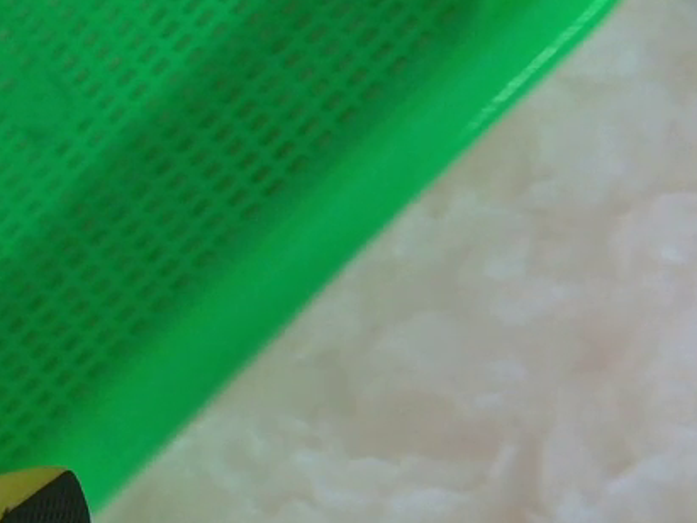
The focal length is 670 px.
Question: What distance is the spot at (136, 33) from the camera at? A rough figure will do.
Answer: about 25 cm

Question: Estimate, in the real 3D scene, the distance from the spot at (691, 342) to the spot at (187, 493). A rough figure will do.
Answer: about 18 cm

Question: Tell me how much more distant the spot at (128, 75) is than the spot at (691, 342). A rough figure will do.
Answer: about 4 cm

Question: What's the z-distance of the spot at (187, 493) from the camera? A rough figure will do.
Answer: about 25 cm

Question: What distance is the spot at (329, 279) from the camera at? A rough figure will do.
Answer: about 14 cm

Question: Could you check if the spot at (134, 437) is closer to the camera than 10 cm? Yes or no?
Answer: no

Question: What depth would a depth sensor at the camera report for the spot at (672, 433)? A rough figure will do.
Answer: about 21 cm

